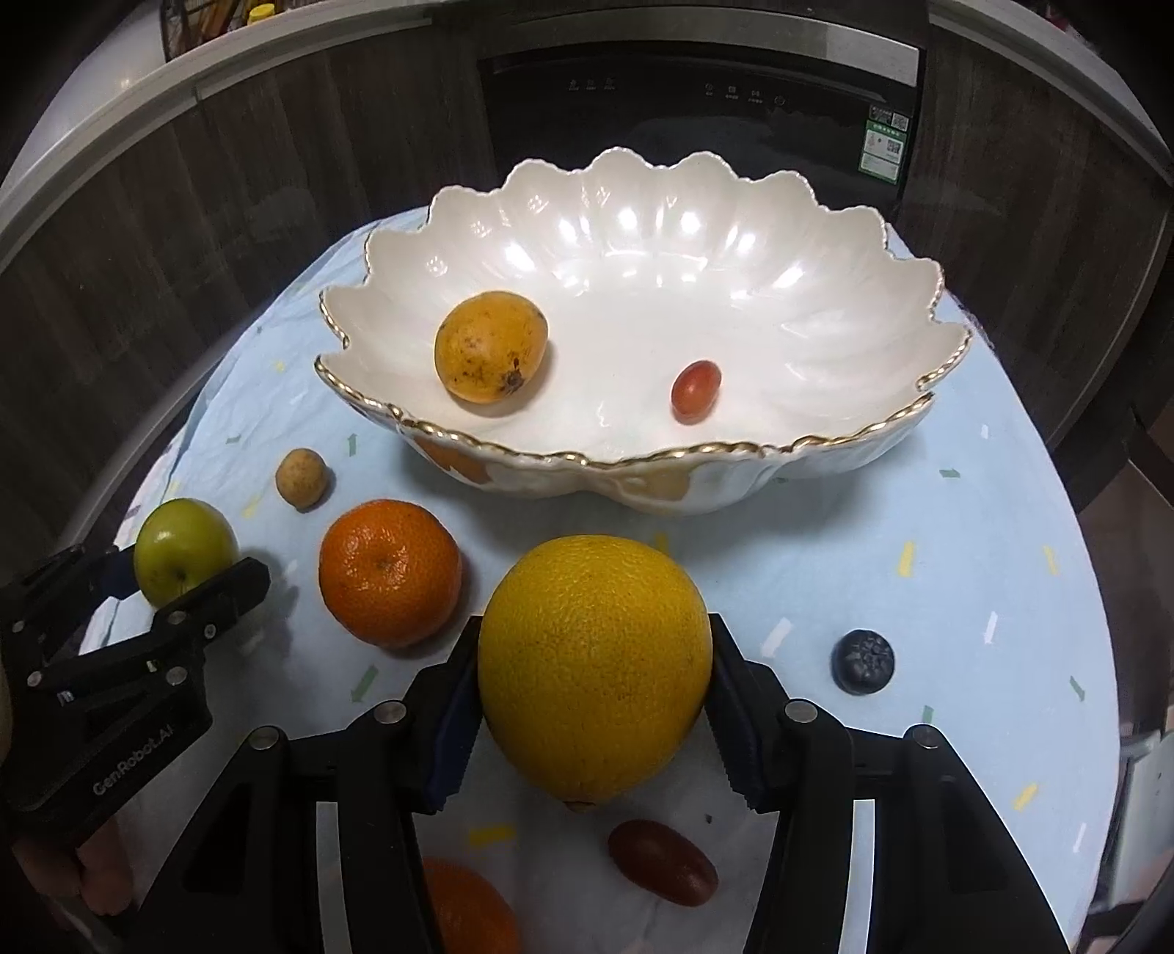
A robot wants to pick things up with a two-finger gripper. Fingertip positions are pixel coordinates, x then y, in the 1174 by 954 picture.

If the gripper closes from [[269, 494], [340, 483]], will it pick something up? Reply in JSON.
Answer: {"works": true}

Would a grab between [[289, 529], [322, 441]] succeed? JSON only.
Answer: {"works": true}

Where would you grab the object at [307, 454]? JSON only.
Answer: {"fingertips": [[288, 529], [321, 441]]}

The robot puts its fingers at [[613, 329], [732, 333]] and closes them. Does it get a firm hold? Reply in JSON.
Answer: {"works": false, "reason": "misses"}

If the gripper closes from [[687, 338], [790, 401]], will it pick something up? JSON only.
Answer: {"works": false, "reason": "misses"}

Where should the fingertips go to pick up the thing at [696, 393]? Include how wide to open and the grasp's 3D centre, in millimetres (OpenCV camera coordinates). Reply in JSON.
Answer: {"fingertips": [[660, 376], [732, 424]], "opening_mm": 39, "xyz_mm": [43, -45, 183]}

